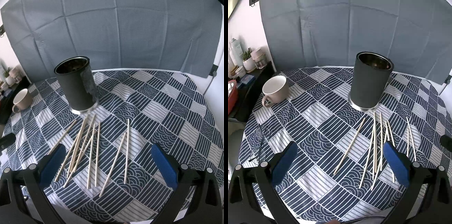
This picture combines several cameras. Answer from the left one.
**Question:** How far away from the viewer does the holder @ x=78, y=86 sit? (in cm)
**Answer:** about 27.1 centimeters

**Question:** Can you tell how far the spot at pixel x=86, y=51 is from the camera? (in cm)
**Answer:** about 42.1 centimeters

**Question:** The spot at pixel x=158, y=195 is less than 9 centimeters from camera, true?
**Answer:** no

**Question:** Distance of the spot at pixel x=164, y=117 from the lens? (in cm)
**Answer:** about 32.9 centimeters

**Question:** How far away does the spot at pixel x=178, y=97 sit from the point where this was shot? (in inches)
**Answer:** about 14.9 inches

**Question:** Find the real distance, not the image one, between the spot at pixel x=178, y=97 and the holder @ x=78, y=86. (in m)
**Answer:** about 0.389 meters

